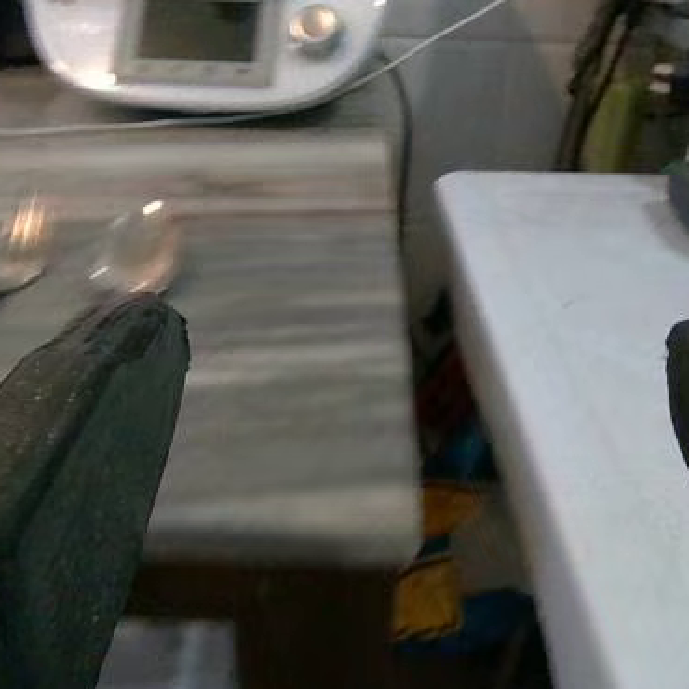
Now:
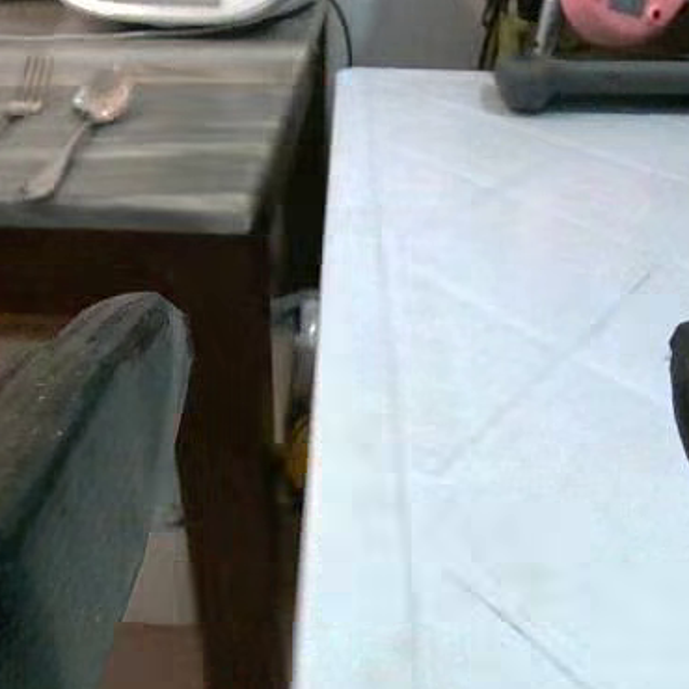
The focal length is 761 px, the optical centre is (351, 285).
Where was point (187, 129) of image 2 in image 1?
[266, 314]
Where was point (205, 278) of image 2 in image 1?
[327, 616]
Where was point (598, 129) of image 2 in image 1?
out of view
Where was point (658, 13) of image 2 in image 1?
out of view
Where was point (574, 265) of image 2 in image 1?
out of view
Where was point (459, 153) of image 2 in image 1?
hidden
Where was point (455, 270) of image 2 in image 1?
out of view
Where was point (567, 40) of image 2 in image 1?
out of view
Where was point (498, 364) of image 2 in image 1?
out of view
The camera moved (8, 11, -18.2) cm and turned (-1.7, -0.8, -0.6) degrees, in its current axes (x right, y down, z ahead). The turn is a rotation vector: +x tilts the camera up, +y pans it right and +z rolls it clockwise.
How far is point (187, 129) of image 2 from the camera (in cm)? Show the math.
Match in image 1: (266, 314)
Lens distortion: small
Without the rotation = (266, 314) rotated by (1.7, 0.8, 0.6) degrees = (277, 291)
Disparity in y = 291 - 129 = 162 px
Pixels from centre = 291 - 285 = 6 px
Depth = (focal length * move down - pixels from centre * move ahead) / disparity = (761 * 11 - 6 * (-18.2)) / 162 = (8371 - (-109.2)) / 162 = 8480.2 / 162 = 52.3 cm
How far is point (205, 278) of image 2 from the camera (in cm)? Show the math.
Match in image 1: (327, 616)
Lens distortion: small
Without the rotation = (327, 616) rotated by (1.7, 0.8, 0.6) degrees = (335, 589)
Disparity in y = 589 - 278 = 311 px
Pixels from centre = 589 - 285 = 304 px
Depth = (focal length * move down - pixels from centre * move ahead) / disparity = (761 * 11 - 304 * (-18.2)) / 311 = (8371 - (-5532.8)) / 311 = 13903.8 / 311 = 44.7 cm
